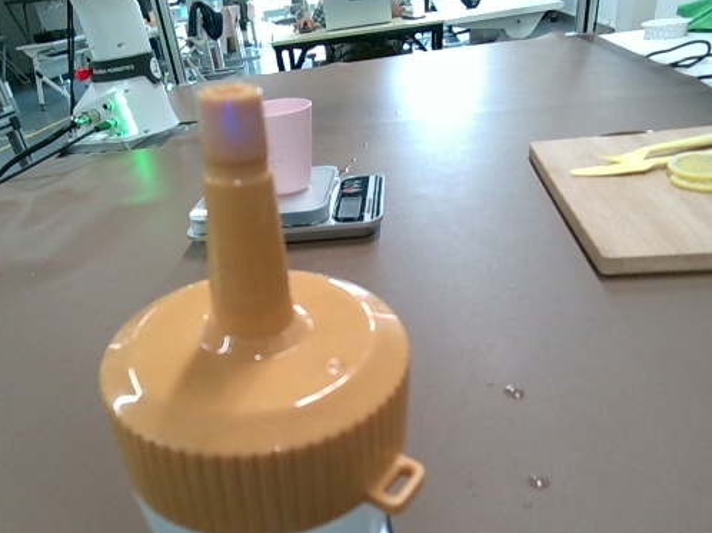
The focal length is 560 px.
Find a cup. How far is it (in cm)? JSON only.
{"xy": [289, 133], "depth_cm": 53.5}
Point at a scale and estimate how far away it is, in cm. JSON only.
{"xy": [338, 207], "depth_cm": 57.5}
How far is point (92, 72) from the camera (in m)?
1.03
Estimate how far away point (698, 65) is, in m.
1.02
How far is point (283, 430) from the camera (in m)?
0.08
